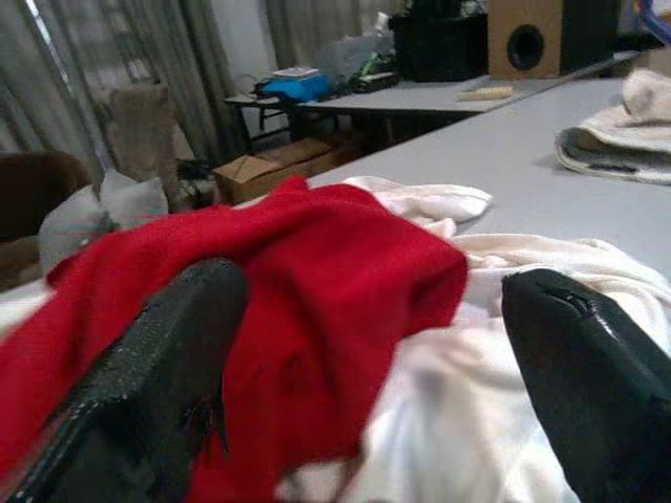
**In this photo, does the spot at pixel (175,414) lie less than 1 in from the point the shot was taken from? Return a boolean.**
False

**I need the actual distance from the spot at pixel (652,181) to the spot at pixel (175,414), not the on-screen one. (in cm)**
Close to 55.6 cm.

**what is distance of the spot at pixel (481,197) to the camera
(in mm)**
I'd estimate 473 mm.

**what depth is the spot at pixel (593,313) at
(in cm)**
It's roughly 7.0 cm from the lens.

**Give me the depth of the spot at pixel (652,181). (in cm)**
46.5 cm or so.

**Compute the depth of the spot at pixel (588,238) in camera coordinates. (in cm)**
Somewhere near 38.8 cm.

